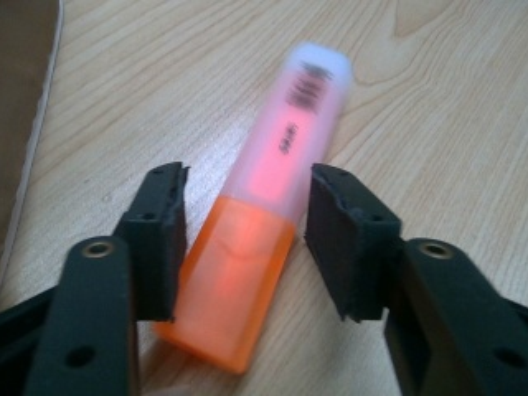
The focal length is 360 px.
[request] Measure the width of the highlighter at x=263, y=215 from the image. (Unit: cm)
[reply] 2.3 cm.
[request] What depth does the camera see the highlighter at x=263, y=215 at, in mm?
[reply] 98 mm.
